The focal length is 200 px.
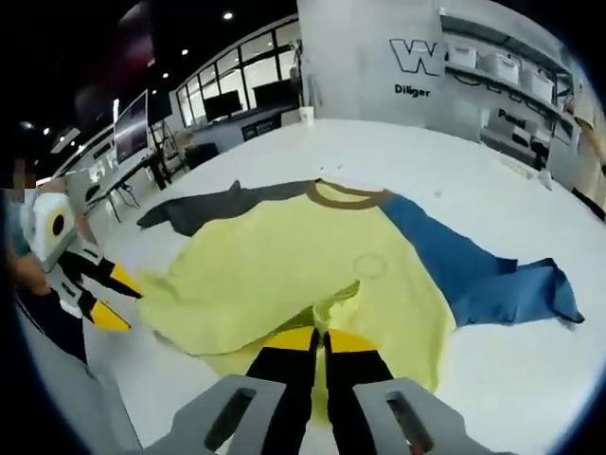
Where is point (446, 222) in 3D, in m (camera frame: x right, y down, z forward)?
(0.173, -0.020, 0.220)

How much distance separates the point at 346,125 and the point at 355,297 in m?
0.582

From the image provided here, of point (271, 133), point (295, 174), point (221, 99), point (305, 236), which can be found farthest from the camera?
point (221, 99)

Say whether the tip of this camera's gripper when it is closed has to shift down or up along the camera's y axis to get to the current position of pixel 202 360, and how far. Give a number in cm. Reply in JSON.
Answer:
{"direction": "down", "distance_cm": 5.2}

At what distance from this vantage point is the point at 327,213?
0.245 m

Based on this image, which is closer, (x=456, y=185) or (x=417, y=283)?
(x=417, y=283)

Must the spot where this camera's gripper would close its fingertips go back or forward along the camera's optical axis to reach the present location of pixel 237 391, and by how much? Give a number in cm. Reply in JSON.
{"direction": "back", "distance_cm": 7.8}

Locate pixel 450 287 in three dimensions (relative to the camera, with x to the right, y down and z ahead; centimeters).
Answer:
(13.0, 4.8, 15.4)

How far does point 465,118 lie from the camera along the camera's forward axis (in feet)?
3.430

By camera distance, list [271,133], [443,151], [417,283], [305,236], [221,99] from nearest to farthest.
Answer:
[417,283], [305,236], [443,151], [271,133], [221,99]

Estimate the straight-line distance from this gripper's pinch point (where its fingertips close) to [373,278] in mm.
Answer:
66

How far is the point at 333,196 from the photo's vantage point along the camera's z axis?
0.887 ft

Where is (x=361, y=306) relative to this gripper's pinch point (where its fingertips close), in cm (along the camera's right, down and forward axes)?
(2.8, 0.2, 2.8)

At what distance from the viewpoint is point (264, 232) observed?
23.3 centimetres

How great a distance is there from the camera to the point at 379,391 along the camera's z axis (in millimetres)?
50

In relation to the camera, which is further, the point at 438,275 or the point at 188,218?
the point at 188,218

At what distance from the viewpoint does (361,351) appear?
0.080 m

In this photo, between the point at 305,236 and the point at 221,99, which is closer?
the point at 305,236

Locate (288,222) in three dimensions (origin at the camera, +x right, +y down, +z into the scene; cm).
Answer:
(-3.0, -1.8, 24.1)

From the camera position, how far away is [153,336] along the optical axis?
143 millimetres

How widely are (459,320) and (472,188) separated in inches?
10.61

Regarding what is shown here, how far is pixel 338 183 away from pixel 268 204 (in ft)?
0.366

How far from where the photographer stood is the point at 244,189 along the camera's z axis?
319mm

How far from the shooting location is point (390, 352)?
0.126 metres

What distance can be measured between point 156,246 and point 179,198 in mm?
139

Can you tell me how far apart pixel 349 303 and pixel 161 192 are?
19.92 inches

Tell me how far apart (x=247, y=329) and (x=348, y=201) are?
0.194 meters
